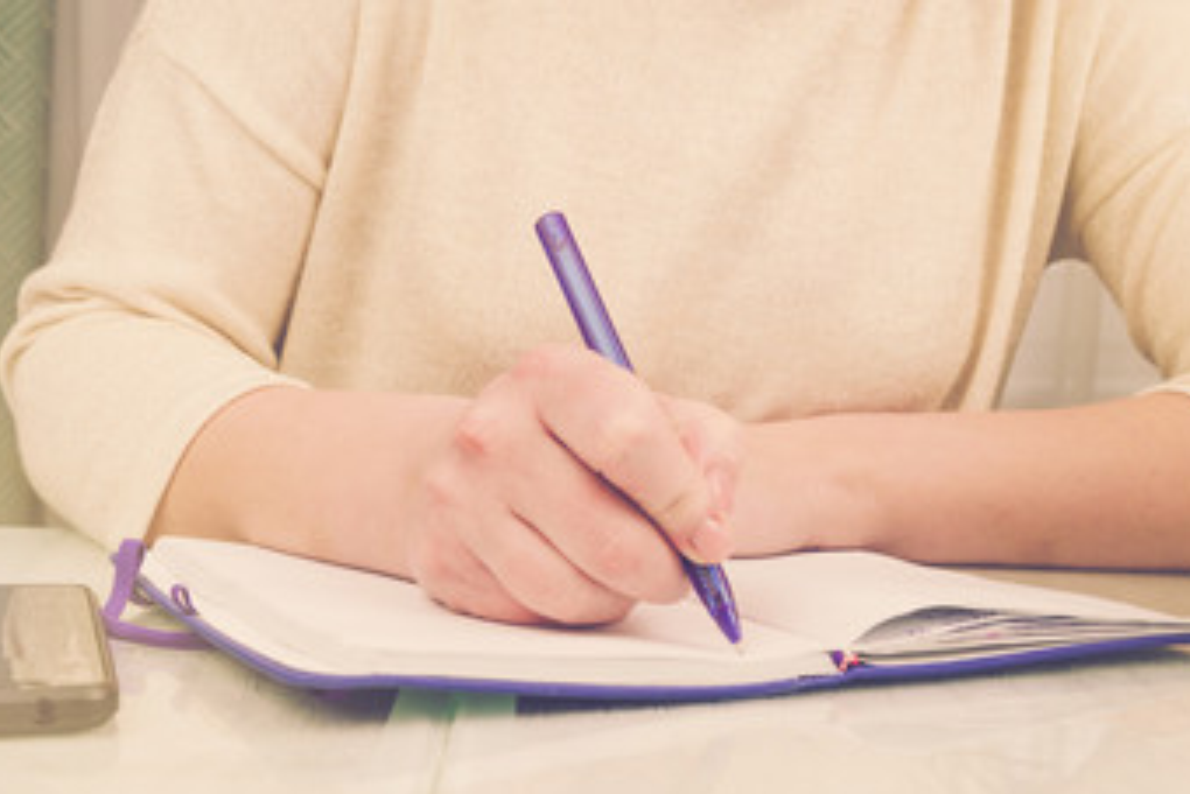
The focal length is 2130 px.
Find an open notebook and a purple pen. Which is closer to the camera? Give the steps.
Open notebook: pixel (645, 645), depth ~ 55.7 cm
Purple pen: pixel (614, 351), depth ~ 61.6 cm
Compare the depths: 55.7 < 61.6
Closer to the camera: open notebook
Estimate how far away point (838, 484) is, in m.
0.777
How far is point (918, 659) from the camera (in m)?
0.584
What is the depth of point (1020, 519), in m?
0.800
